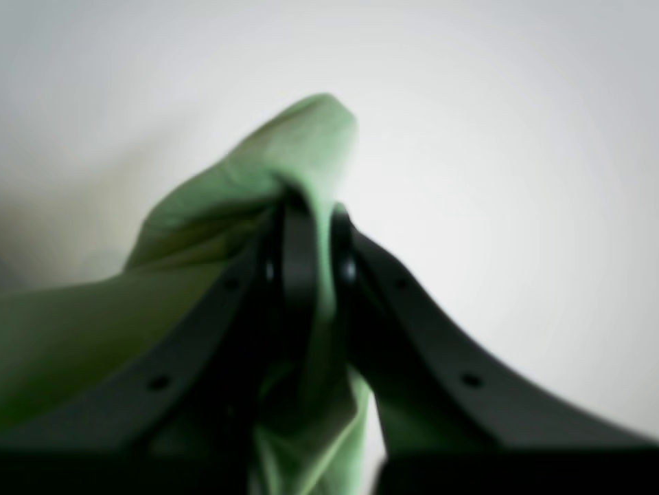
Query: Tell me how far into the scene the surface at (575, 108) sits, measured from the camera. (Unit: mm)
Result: 452 millimeters
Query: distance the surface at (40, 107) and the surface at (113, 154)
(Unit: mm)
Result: 107 millimeters
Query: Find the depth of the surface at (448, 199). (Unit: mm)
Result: 503 millimeters
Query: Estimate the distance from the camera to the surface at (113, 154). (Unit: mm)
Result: 508 millimeters
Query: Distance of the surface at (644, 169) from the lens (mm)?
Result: 479 millimeters
